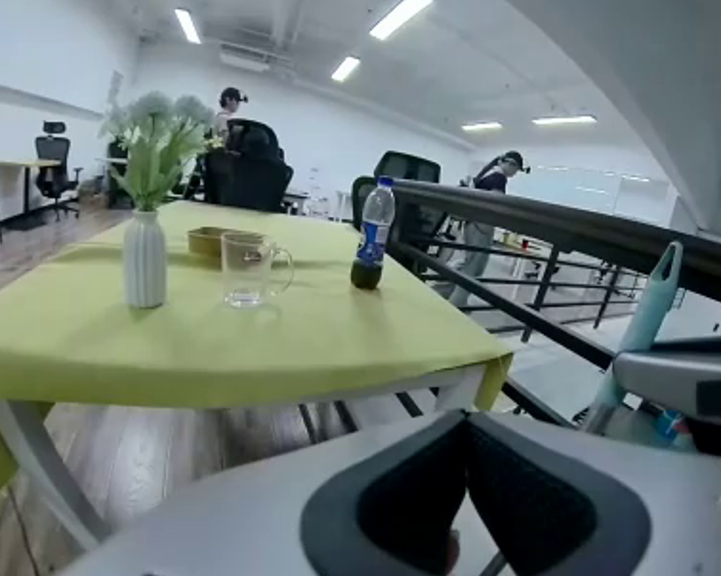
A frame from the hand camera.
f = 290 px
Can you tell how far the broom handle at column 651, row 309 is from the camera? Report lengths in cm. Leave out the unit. 11.8
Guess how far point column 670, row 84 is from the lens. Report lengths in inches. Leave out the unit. 40.4
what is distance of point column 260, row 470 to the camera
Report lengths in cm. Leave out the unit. 7.9
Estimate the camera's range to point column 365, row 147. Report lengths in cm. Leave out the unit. 576.4
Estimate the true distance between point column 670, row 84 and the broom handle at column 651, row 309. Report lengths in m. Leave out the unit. 2.726
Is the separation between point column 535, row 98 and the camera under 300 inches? Yes.
